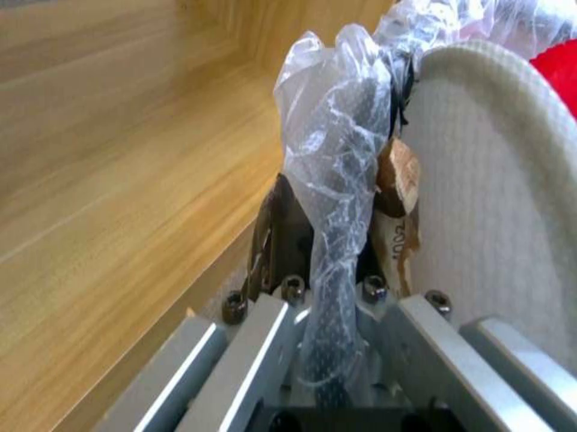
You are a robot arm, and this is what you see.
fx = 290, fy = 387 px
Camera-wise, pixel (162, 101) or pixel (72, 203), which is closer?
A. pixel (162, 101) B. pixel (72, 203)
B
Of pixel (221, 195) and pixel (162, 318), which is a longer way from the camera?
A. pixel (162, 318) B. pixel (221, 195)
B
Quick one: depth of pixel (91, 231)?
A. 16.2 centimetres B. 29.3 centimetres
B
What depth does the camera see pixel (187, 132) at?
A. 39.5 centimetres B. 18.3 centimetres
A
